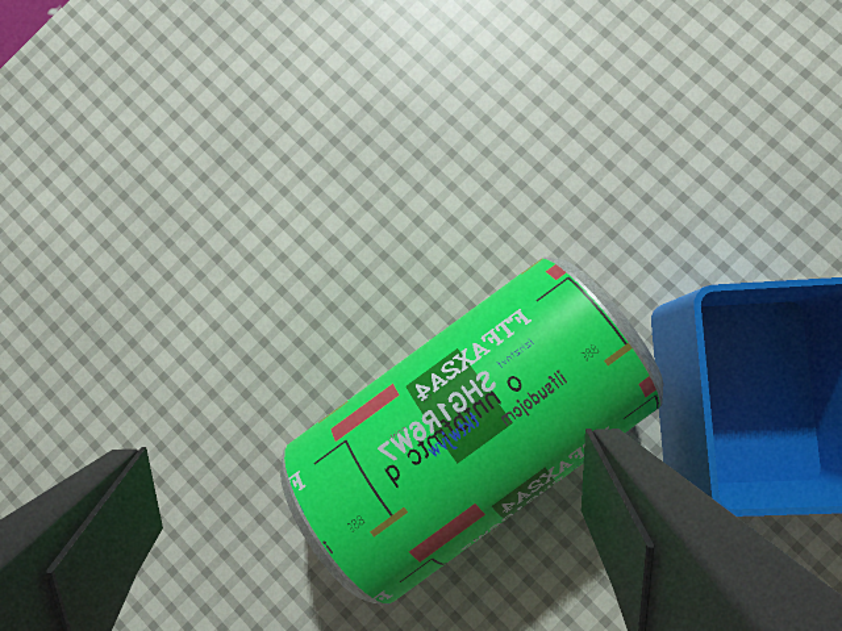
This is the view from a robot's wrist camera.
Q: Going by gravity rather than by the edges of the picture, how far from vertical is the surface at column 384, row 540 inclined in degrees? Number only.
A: 70
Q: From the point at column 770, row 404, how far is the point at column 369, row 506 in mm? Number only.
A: 164
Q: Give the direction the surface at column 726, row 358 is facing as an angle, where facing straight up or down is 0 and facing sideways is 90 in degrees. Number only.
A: 0
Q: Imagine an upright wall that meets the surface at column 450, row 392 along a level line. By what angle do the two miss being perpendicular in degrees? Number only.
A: 24
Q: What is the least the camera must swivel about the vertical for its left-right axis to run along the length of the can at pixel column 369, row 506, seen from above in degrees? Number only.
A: 36
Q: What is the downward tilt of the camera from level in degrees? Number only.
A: 82
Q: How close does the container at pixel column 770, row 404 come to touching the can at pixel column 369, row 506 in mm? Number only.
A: 9
